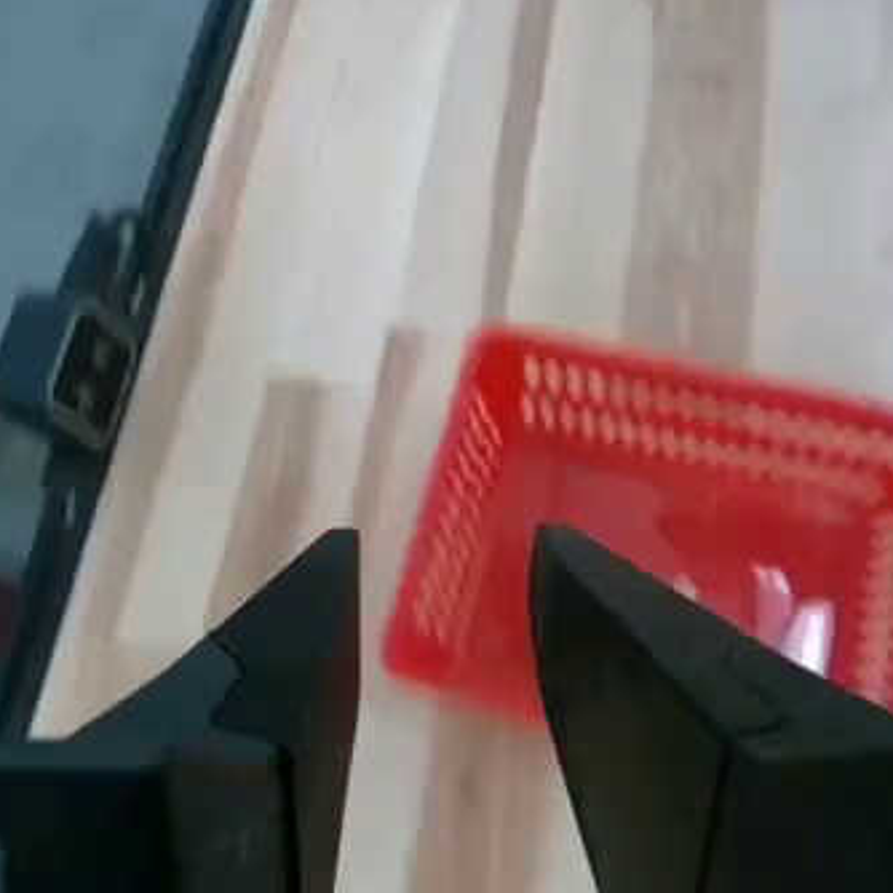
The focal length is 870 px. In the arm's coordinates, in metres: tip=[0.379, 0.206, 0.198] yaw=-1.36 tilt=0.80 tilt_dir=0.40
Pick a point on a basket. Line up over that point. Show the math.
Basket: pixel (704, 533)
Going straight down, the gripper lands at: (495, 713)
Offset right in the picture: about 0.073 m
Offset up in the picture: about 0.056 m
Picture right, in the arm's axes = (cos(yaw), sin(yaw)) = (cos(-1.36), sin(-1.36)) = (0.209, -0.978)
Picture up, in the arm's axes = (-sin(yaw), cos(yaw)) = (0.978, 0.209)
Move = offset right * picture right + offset up * picture up = 0.073 * (0.209, -0.978) + 0.056 * (0.978, 0.209) = (0.070, -0.060) m
Goal = tip + move = (0.379, 0.206) + (0.070, -0.060) = (0.449, 0.146) m
Distance to move = sqrt(0.070^2 + (-0.060)^2) = 0.092 m
Lined up before moving (within 0.02 m)? 0.092 >= 0.02, so no
